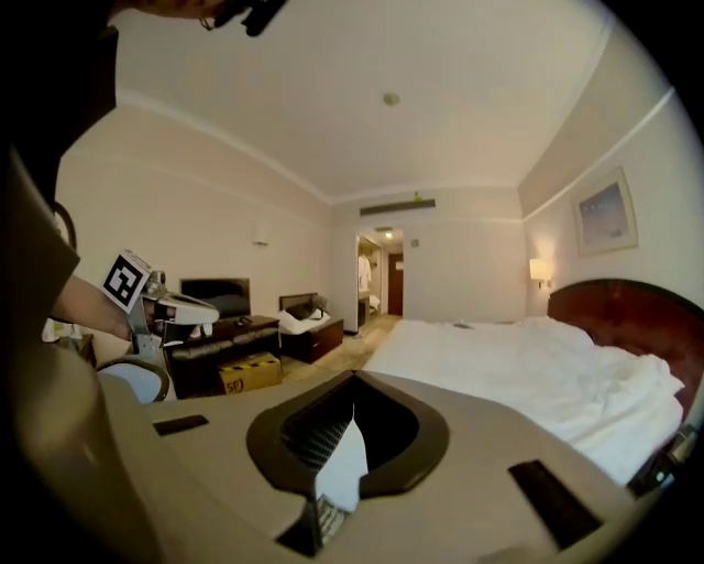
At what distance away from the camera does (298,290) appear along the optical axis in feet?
9.341

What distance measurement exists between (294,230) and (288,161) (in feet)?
3.799

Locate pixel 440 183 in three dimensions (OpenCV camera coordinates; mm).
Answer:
(1627, -1854, 2530)

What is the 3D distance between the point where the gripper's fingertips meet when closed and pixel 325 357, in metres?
2.534

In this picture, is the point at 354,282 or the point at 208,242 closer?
the point at 208,242

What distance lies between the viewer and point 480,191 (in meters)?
2.302

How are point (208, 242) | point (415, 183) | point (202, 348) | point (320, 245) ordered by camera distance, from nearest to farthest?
point (202, 348) → point (208, 242) → point (415, 183) → point (320, 245)

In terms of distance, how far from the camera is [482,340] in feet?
4.117

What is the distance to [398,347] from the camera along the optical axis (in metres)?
1.325

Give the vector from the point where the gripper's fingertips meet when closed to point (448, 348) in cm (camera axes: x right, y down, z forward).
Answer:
(79.9, 45.9, 108.9)

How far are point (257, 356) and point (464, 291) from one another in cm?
313.3

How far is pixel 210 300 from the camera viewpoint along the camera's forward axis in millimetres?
1425

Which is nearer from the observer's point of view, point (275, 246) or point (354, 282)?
point (275, 246)

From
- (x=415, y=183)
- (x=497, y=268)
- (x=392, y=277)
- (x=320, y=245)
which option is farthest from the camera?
(x=392, y=277)

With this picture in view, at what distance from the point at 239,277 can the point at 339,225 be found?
2.333m

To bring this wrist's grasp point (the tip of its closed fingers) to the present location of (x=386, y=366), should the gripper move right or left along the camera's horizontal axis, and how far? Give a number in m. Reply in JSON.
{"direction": "right", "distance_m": 0.239}

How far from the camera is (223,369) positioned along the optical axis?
1.220 metres

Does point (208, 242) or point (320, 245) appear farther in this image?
point (320, 245)

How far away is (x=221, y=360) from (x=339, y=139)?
290.3 centimetres

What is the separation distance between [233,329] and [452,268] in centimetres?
318.2

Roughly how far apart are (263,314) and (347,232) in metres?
2.289

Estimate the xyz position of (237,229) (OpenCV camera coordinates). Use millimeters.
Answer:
(-1483, -731, 1869)

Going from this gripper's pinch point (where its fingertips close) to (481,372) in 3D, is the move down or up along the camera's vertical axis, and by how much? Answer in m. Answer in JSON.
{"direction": "down", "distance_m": 0.466}

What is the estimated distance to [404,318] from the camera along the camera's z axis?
293.4cm

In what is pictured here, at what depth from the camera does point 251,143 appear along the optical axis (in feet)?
5.633

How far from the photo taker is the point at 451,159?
74.49 inches

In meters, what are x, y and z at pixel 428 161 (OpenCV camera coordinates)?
(1.177, -1.884, 2.047)
